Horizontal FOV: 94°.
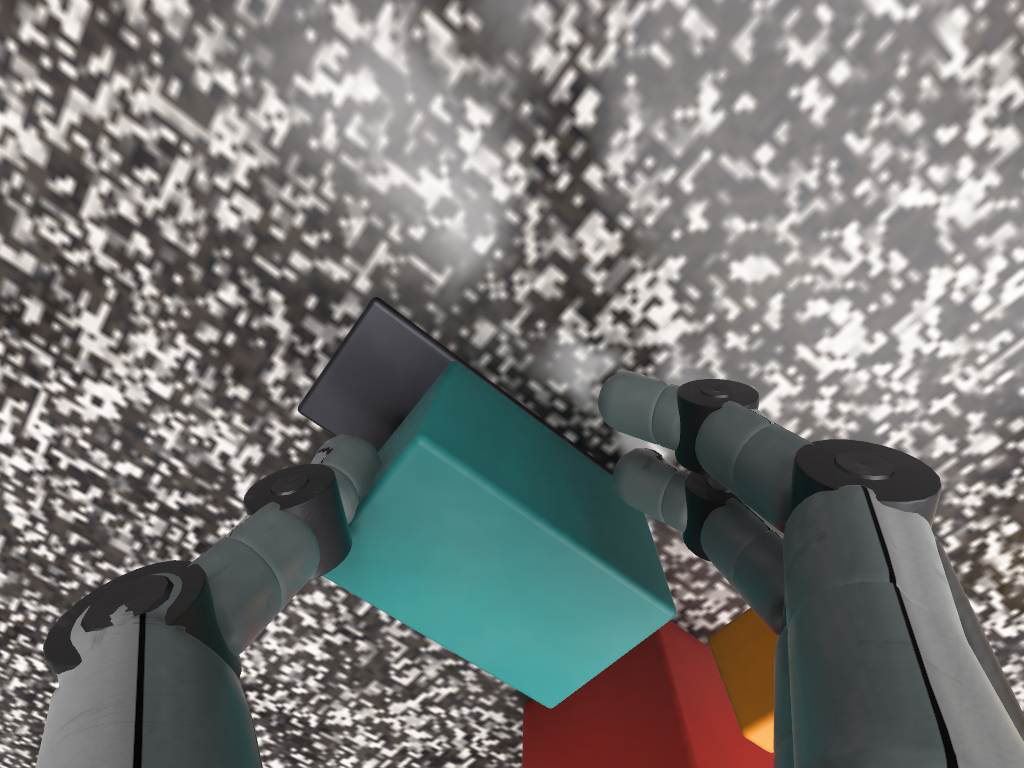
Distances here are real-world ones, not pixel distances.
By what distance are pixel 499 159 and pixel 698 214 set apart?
5.6 cm

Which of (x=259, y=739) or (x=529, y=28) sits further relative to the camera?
(x=259, y=739)

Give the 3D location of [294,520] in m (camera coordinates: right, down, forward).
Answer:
(-0.043, 0.027, 0.094)

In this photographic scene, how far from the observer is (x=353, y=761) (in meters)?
0.235

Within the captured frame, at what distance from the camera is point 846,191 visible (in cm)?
12.7

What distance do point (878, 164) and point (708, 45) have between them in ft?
0.179

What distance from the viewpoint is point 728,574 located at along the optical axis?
9.7 cm

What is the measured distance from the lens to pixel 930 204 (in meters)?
0.128

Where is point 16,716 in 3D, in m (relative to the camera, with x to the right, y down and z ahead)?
(-0.242, 0.162, 0.234)

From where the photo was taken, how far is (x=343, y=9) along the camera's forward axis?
0.117m

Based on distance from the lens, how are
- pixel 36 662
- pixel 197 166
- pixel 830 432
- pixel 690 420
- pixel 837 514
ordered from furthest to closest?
1. pixel 36 662
2. pixel 830 432
3. pixel 197 166
4. pixel 690 420
5. pixel 837 514

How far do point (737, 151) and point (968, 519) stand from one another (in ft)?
0.496

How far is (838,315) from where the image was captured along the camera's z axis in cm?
14.0

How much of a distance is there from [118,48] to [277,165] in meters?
0.045

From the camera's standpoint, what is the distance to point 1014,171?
0.124 metres

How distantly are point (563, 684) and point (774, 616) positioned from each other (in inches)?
2.73

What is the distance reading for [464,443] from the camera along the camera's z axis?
0.113 metres

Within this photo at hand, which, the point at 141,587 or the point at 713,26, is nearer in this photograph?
the point at 141,587

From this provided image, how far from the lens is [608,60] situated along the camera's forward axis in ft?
0.389

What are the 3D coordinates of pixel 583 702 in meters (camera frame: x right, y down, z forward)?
(0.027, 0.122, 0.184)

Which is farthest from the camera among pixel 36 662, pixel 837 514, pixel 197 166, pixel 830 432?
pixel 36 662

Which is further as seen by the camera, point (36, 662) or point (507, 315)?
point (36, 662)

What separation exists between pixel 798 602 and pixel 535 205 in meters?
0.110
